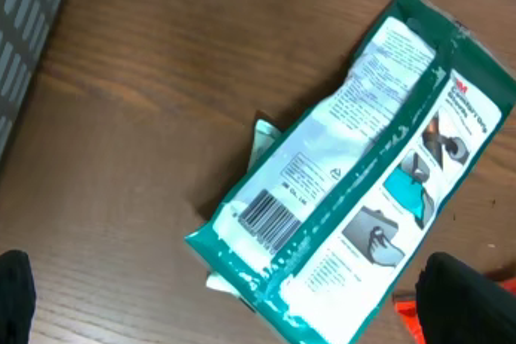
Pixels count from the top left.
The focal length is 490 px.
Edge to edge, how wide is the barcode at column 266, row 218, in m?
0.035 meters wide.
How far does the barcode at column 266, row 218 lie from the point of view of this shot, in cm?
Looks like 33.8 centimeters.
